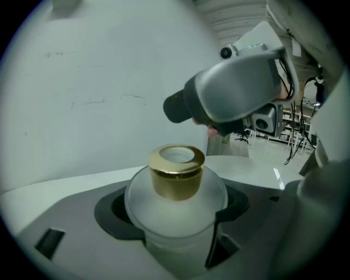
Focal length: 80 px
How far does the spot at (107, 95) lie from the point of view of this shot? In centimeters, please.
16.8cm.
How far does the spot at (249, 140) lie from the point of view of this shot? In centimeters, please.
323.0cm.
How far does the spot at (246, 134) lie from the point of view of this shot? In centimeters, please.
341.1cm.
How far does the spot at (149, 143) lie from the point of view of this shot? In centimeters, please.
30.3cm.
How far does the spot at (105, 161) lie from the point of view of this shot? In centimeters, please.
19.2cm.
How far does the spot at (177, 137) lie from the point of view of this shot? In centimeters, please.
41.9cm.
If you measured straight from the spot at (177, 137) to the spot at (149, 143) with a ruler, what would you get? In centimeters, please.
15.9cm.
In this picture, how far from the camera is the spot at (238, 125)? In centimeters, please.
10.6cm.
